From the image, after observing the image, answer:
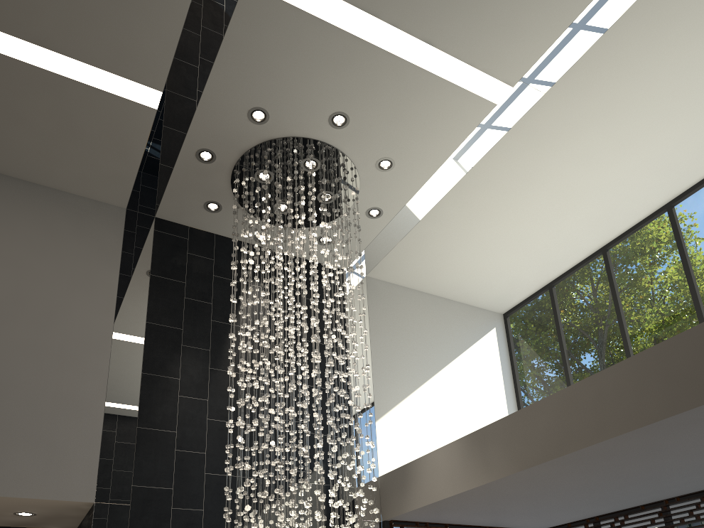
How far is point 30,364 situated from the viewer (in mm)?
5365

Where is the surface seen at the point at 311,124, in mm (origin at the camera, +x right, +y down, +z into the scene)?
(-366, -1214, 5961)

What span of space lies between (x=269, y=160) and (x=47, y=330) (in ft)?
8.60

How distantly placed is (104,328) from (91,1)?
266 cm

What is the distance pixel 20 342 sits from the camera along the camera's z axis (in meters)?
5.43

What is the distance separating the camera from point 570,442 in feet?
14.3

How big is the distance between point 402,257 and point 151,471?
12.9 feet

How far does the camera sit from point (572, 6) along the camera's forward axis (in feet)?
17.0

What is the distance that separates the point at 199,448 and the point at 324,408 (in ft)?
4.97

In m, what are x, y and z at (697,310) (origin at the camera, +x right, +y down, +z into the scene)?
(3.53, 0.47, 6.35)

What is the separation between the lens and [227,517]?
4.37 metres

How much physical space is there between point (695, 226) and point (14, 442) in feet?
22.8

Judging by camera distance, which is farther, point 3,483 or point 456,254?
point 456,254

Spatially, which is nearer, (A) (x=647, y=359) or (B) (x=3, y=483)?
(A) (x=647, y=359)

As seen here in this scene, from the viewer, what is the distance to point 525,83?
5733 mm

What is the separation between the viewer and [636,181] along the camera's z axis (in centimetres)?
680

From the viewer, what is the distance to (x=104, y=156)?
20.2ft

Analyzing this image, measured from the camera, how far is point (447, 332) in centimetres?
820

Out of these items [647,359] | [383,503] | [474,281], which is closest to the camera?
[647,359]

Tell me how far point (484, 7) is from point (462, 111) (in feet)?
3.13

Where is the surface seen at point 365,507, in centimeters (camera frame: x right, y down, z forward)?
(10, 182, 437)

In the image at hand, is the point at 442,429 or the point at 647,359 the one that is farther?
the point at 442,429

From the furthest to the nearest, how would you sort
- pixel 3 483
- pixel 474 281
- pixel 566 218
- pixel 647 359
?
pixel 474 281
pixel 566 218
pixel 3 483
pixel 647 359
